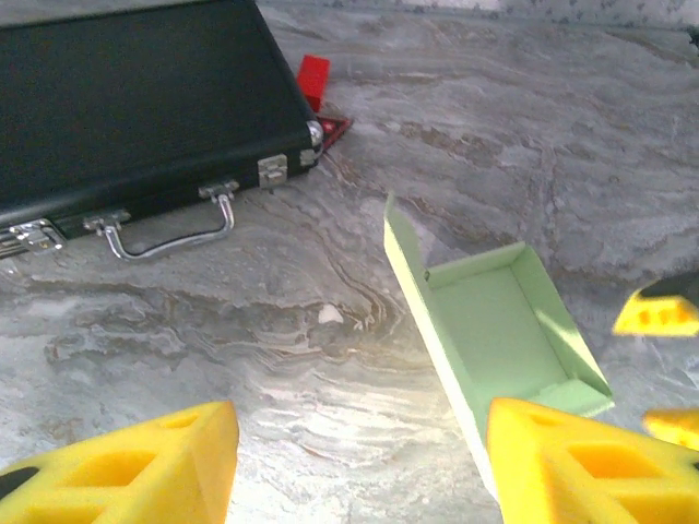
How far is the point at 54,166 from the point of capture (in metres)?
0.328

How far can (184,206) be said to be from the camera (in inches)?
15.78

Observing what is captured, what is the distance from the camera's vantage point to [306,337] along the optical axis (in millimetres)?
367

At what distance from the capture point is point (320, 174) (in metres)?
0.441

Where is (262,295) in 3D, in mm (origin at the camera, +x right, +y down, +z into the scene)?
(-81, 29, 377)

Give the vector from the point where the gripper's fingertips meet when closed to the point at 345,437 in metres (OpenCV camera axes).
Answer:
(-0.009, 0.103, 0.245)

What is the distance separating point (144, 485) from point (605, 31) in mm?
787

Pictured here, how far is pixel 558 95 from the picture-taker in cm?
54.8

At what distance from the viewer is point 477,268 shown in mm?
397

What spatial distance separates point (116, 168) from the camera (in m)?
0.336

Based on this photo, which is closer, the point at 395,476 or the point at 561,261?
the point at 395,476

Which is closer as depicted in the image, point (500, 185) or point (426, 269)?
point (426, 269)

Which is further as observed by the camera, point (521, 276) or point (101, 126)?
point (521, 276)

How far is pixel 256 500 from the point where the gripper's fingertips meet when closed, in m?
0.269

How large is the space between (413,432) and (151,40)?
0.422 metres

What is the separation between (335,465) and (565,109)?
1.626 ft

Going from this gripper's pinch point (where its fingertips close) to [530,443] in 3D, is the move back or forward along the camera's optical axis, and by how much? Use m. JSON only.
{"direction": "back", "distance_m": 0.022}

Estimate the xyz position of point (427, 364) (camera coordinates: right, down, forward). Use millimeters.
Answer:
(63, 88, 373)

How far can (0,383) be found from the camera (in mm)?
318

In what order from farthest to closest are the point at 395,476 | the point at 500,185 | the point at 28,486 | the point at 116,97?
the point at 500,185
the point at 116,97
the point at 395,476
the point at 28,486

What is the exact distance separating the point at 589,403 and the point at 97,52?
0.517m

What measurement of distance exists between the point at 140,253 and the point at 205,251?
54 millimetres

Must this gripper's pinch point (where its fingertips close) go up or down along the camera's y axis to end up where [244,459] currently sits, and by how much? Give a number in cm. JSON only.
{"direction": "down", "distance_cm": 11.3}

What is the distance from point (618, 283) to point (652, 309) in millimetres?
219

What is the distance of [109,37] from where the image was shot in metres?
0.389

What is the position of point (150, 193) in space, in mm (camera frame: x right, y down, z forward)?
(-169, -57, 351)

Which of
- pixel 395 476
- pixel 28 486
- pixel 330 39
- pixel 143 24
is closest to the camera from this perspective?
pixel 28 486
